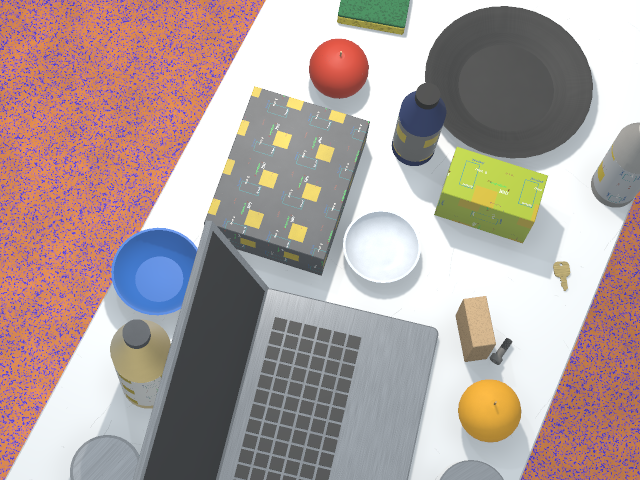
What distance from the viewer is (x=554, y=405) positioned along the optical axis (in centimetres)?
240.1

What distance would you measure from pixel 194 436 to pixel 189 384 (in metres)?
0.068

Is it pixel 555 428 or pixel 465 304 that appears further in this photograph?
pixel 555 428

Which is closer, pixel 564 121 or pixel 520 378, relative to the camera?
pixel 520 378

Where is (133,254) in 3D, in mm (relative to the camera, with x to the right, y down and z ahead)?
(-236, 18, 1718)

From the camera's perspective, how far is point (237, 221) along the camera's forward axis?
5.545 feet

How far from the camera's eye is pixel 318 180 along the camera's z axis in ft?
5.626

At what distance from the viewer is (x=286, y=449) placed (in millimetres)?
1645

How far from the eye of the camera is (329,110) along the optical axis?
174.9 centimetres

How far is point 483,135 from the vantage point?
1805mm

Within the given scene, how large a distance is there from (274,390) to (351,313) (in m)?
0.139

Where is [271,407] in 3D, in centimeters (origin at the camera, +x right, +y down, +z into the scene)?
(-5.9, 20.5, 166.3)

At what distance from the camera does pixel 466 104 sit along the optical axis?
1.827 metres

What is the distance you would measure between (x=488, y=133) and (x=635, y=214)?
32.13 inches

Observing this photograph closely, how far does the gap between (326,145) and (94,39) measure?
1.009 metres

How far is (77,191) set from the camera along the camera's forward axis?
2493 mm

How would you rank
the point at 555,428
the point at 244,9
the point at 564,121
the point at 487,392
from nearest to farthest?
the point at 487,392 → the point at 564,121 → the point at 555,428 → the point at 244,9

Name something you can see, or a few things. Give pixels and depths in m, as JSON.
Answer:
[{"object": "bottle", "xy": [419, 125], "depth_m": 1.688}, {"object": "box", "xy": [491, 195], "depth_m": 1.701}]
